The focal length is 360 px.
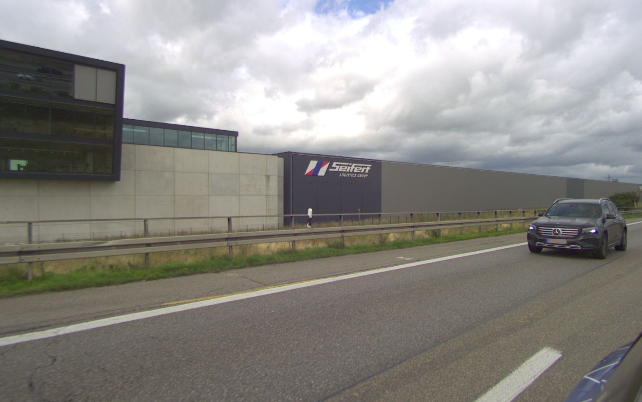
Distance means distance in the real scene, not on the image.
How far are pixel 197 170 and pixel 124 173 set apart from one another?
39.2 feet

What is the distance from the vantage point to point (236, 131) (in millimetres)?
74303

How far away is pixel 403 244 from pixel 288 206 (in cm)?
6557

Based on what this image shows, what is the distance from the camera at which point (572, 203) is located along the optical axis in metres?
12.4

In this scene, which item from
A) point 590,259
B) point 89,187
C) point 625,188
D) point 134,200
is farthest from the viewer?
point 625,188

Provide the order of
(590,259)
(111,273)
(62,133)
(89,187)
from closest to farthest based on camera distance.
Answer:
(590,259) → (111,273) → (62,133) → (89,187)

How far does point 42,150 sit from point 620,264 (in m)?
85.1

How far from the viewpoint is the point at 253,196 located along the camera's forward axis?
2792 inches

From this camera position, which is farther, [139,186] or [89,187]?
[139,186]

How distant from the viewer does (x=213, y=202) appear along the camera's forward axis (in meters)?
65.5

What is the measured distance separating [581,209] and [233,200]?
6098 cm

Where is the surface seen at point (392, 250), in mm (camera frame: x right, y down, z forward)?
(2153, 1432, 10967)

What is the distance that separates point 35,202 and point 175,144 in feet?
70.7

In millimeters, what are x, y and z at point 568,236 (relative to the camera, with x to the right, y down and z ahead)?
(6927, 963, 10366)

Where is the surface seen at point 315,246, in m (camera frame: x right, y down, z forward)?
(-0.16, 1.27, 10.37)

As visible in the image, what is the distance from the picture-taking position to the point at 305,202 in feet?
261

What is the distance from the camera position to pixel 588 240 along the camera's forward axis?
1008cm

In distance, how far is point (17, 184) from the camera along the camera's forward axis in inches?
1861

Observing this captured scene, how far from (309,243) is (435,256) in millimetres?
3676

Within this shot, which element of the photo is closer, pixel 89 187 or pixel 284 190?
pixel 89 187

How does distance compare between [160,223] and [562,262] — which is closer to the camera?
[562,262]

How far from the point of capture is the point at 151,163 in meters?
58.3

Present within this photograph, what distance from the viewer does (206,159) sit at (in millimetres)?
64459
